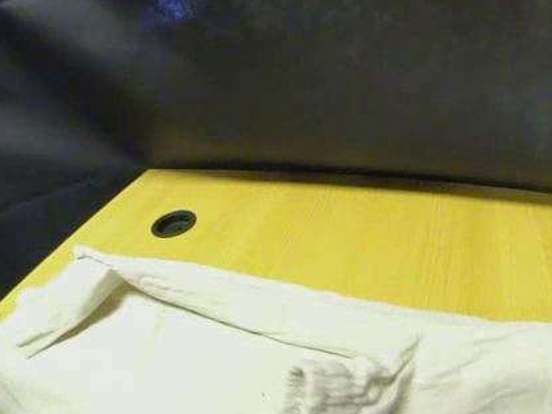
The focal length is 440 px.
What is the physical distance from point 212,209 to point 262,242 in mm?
110

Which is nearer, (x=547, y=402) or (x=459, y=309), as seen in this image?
(x=547, y=402)

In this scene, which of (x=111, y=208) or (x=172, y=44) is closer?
(x=172, y=44)

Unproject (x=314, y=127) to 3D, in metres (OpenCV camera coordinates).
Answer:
(0.045, -0.104, 0.483)

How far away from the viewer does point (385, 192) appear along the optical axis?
1.653 feet

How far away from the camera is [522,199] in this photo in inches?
17.75

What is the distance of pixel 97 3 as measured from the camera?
1.392ft

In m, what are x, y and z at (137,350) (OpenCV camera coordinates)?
(-0.113, 0.132, 0.320)

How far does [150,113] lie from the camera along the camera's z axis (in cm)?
53.2

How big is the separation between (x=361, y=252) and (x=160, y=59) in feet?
1.095

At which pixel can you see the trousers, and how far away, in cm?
(452,400), 21.8 cm

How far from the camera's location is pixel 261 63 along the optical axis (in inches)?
17.44

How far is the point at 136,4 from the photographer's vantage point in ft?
1.372

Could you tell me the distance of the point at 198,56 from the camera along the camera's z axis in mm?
454

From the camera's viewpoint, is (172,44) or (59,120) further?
(59,120)

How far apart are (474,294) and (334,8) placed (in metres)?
0.323

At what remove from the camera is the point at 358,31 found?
38.8cm

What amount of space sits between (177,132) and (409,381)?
441mm
